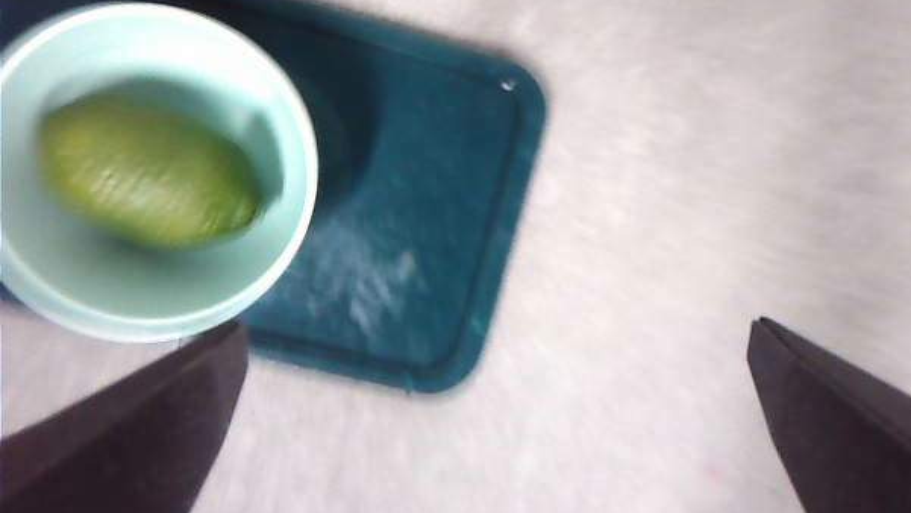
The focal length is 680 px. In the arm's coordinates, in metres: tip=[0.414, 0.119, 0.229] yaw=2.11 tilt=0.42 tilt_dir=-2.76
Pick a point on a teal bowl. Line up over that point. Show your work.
Teal bowl: pixel (112, 289)
Going straight down, the gripper lands at: (466, 259)
Gap right in the picture ≈ -0.138 m
Gap up in the picture ≈ -0.008 m
Picture right, in the arm's axes = (cos(yaw), sin(yaw)) = (cos(2.11), sin(2.11)) = (-0.513, 0.858)
Picture up, in the arm's axes = (-sin(yaw), cos(yaw)) = (-0.858, -0.513)
Move = gap right × picture right + gap up × picture up = -0.138 × (-0.513, 0.858) + (-0.008) × (-0.858, -0.513) = (0.078, -0.114) m
Goal = tip + move = (0.414, 0.119) + (0.078, -0.114) = (0.492, 0.005) m
Distance to move = √(0.078² + (-0.114)²) = 0.138 m
Lined up to begin with (within 0.02 m)? 0.138 ≥ 0.02, so no
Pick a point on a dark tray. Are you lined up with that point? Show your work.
Dark tray: pixel (429, 125)
Going straight down, the gripper lands at: (466, 259)
Gap right in the picture ≈ -0.018 m
Gap up in the picture ≈ 0.061 m
Picture right, in the arm's axes = (cos(yaw), sin(yaw)) = (cos(2.11), sin(2.11)) = (-0.513, 0.858)
Picture up, in the arm's axes = (-sin(yaw), cos(yaw)) = (-0.858, -0.513)
Move = gap right × picture right + gap up × picture up = -0.018 × (-0.513, 0.858) + 0.061 × (-0.858, -0.513) = (-0.043, -0.047) m
Goal = tip + move = (0.414, 0.119) + (-0.043, -0.047) = (0.371, 0.072) m
Distance to move = √((-0.043)² + (-0.047)²) = 0.064 m
Lined up (within 0.02 m)? 0.064 ≥ 0.02, so no
